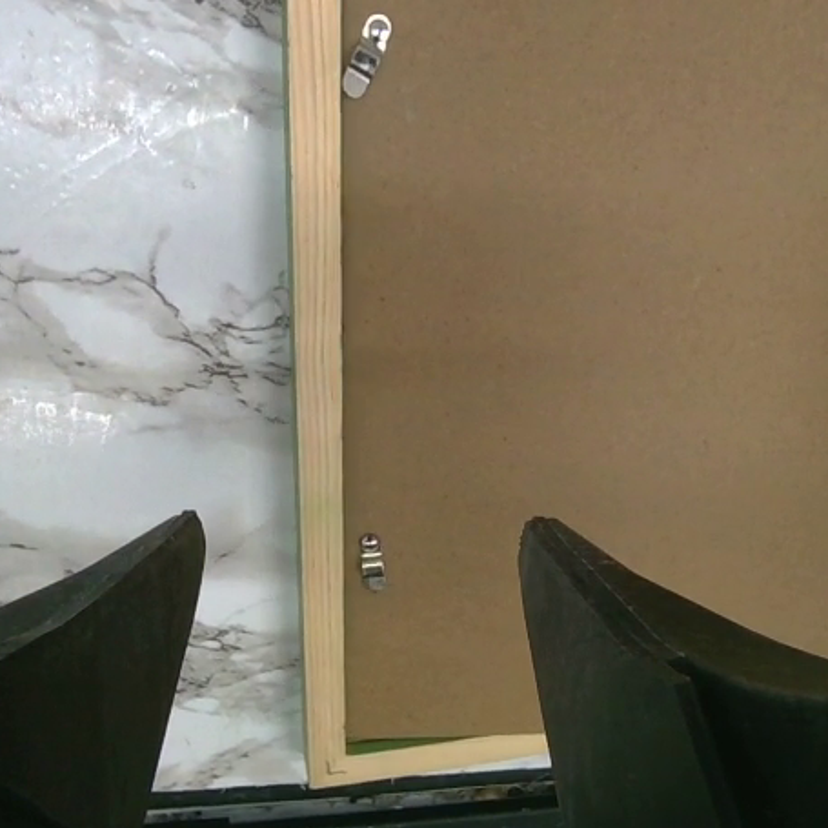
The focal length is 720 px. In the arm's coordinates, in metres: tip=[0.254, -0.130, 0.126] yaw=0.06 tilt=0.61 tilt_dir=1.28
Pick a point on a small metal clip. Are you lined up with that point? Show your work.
Small metal clip: at (368, 53)
Spot straight below the gripper: (311, 419)
Gap right in the picture ≈ 0.021 m
Gap up in the picture ≈ 0.109 m
Picture right, in the arm's axes = (cos(yaw), sin(yaw)) = (cos(0.06), sin(0.06)) = (0.998, 0.060)
Picture up, in the arm's axes = (-sin(yaw), cos(yaw)) = (-0.060, 0.998)
Move = gap right × picture right + gap up × picture up = 0.021 × (0.998, 0.060) + 0.109 × (-0.060, 0.998) = (0.014, 0.110) m
Target = tip + move = (0.254, -0.130) + (0.014, 0.110) = (0.268, -0.020) m
Distance to move = √(0.014² + 0.110²) = 0.111 m
Lined up (within 0.02 m)? 0.111 ≥ 0.02, so no
